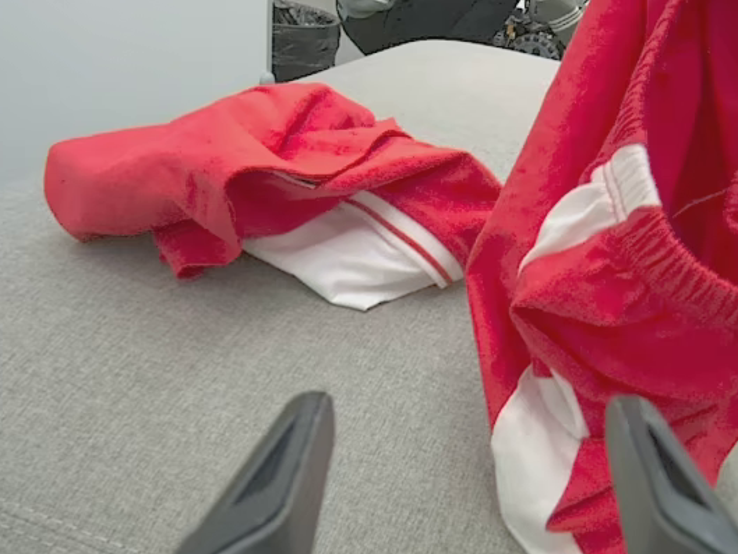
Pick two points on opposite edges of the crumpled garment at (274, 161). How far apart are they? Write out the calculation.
Physical size ≈ 9.3 cm
Endpoints: (258, 258), (288, 83)
Size in the image = √((288 − 258)² + (258 − 83)²) = 178 px
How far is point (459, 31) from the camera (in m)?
1.72
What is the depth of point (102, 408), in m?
0.28
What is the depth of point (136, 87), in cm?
88.0
